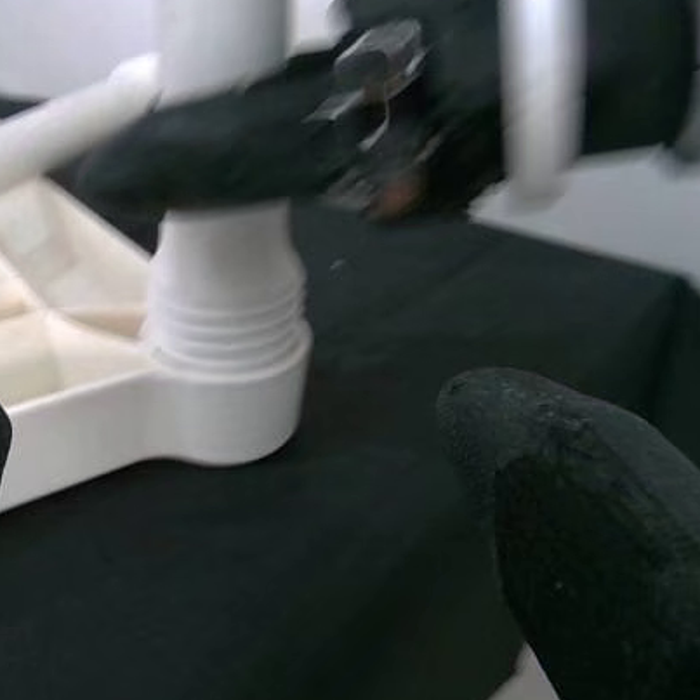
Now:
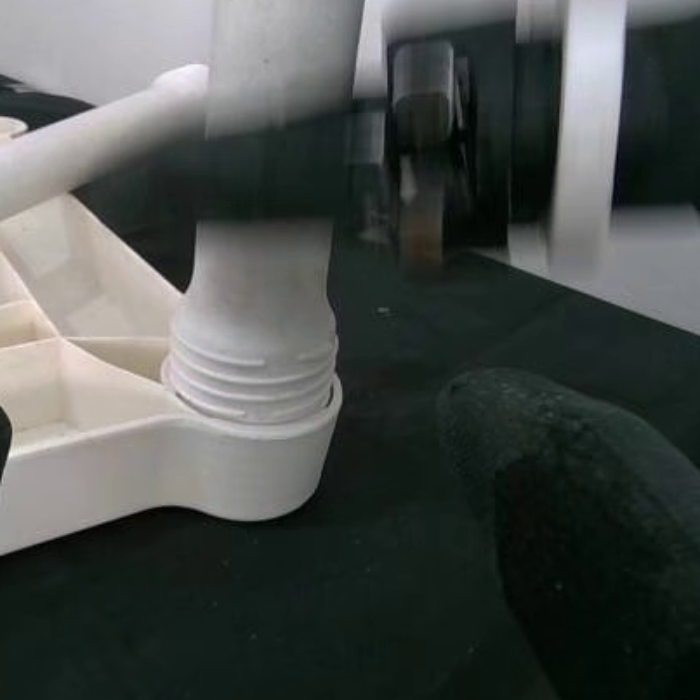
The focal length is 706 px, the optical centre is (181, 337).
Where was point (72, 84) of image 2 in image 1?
[34, 84]
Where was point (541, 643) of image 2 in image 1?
on the gripper
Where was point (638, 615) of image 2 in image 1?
on the gripper
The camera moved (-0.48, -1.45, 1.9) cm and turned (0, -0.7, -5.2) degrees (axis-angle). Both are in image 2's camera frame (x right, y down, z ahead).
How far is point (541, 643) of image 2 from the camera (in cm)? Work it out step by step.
In image 1: it moves with the camera, so can't triangulate
Estimated depth ~ 7.8 cm
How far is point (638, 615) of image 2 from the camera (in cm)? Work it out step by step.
In image 1: it moves with the camera, so can't triangulate
Estimated depth ~ 6.3 cm
